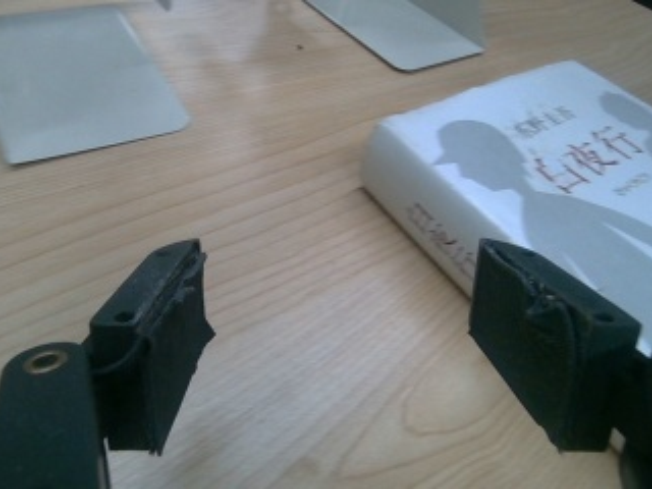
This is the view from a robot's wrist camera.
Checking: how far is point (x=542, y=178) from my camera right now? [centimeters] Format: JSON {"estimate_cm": 18.1}
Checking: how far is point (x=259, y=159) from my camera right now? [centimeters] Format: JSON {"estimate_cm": 21.4}
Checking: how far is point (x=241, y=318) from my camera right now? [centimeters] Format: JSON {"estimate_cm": 16.0}
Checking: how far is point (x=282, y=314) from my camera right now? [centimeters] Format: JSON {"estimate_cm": 16.5}
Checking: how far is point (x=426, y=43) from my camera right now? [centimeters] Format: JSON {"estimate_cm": 31.9}
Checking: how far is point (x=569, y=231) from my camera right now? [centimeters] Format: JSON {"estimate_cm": 16.5}
